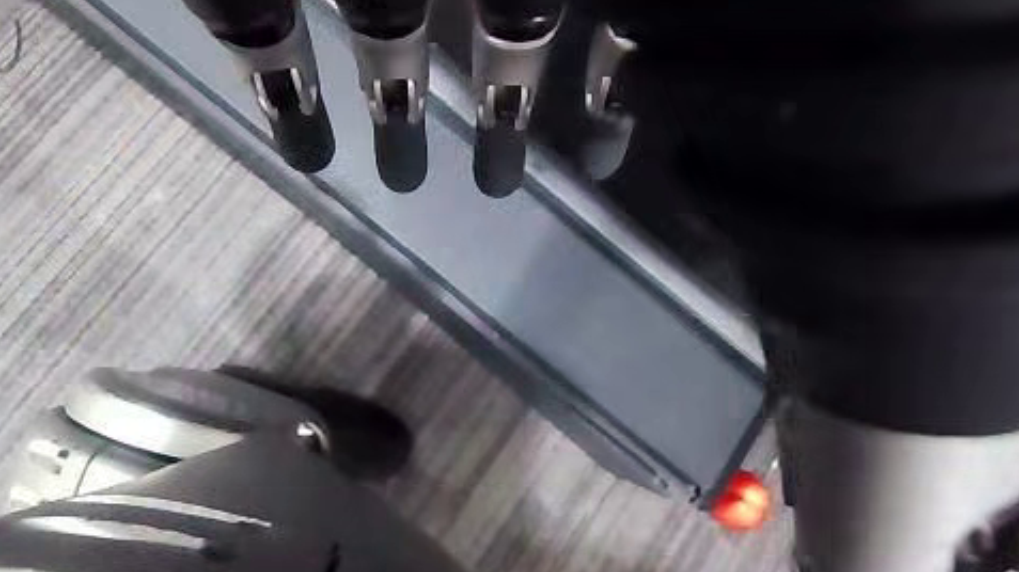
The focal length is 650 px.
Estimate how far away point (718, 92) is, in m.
0.06
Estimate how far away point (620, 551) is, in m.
0.64
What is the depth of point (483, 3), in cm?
11.7
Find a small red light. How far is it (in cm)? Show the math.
Location: (742, 506)
Edge pixels: (728, 527), (760, 480)
Size in the image = √((760 - 728)² + (527 - 480)²) = 57 px
Physical size ≈ 5.2 cm
Depth = focal length · physical size / size in the image = 650 · 5.2 / 57 = 59.3 cm
